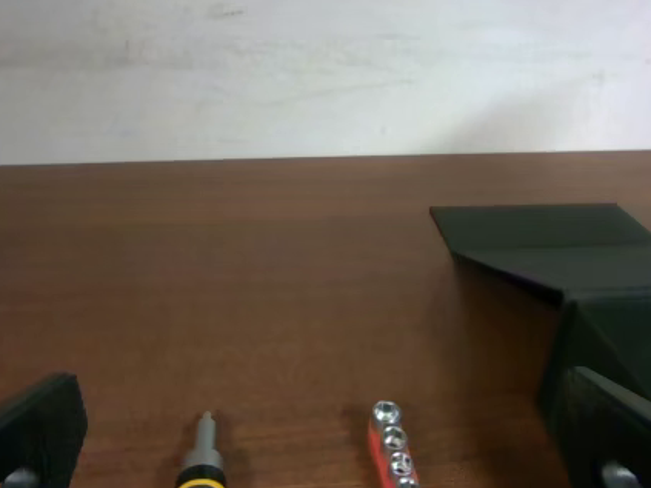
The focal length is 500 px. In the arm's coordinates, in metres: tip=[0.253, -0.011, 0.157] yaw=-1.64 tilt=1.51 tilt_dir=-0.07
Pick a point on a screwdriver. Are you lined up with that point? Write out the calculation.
Screwdriver: pixel (199, 464)
Where the gripper would land if lowered straight down: below the image
Error right in the image ≈ -0.057 m
Error up in the image ≈ 0.087 m
Image right, in the arm's axes = (cos(yaw), sin(yaw)) = (cos(-1.64), sin(-1.64)) = (-0.069, -0.998)
Image up, in the arm's axes = (-sin(yaw), cos(yaw)) = (0.998, -0.069)
Move = error right · image right + error up · image up = -0.057 · (-0.069, -0.998) + 0.087 · (0.998, -0.069) = (0.091, 0.051) m
New position = tip + move = (0.253, -0.011) + (0.091, 0.051) = (0.344, 0.040) m
Distance to move = √(0.091² + 0.051²) = 0.104 m
Lined up (within 0.02 m)? 0.104 ≥ 0.02, so no
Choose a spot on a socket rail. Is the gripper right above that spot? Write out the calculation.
Socket rail: pixel (391, 442)
Where the gripper would land if lowered straight down: below the image
Error right in the image ≈ 0.041 m
Error up in the image ≈ 0.106 m
Image right, in the arm's axes = (cos(yaw), sin(yaw)) = (cos(-1.64), sin(-1.64)) = (-0.069, -0.998)
Image up, in the arm's axes = (-sin(yaw), cos(yaw)) = (0.998, -0.069)
Move = error right · image right + error up · image up = 0.041 · (-0.069, -0.998) + 0.106 · (0.998, -0.069) = (0.103, -0.048) m
New position = tip + move = (0.253, -0.011) + (0.103, -0.048) = (0.356, -0.059) m
Distance to move = √(0.103² + (-0.048)²) = 0.114 m
Lined up (within 0.02 m)? 0.114 ≥ 0.02, so no
